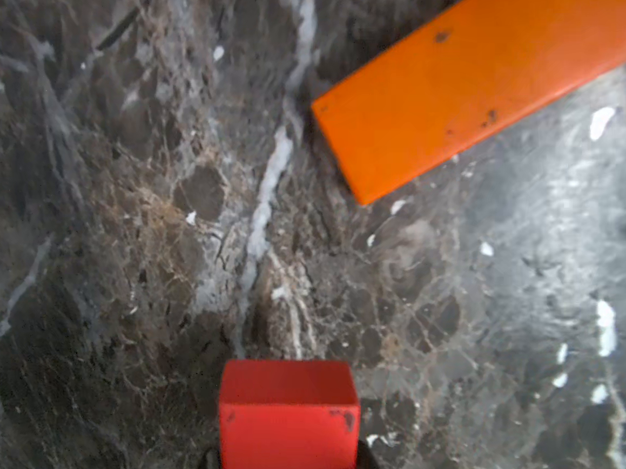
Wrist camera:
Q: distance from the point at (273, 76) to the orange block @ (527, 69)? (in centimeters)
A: Somewhere around 6.2 centimeters.
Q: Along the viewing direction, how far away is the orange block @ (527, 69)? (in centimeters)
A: About 9.0 centimeters.
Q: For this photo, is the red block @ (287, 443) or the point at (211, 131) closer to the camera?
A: The red block @ (287, 443) is nearer.
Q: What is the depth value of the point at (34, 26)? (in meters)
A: About 0.103 meters from the camera.
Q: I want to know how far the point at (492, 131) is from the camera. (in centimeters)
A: I'd estimate 9.3 centimeters.
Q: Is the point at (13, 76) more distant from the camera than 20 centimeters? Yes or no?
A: no
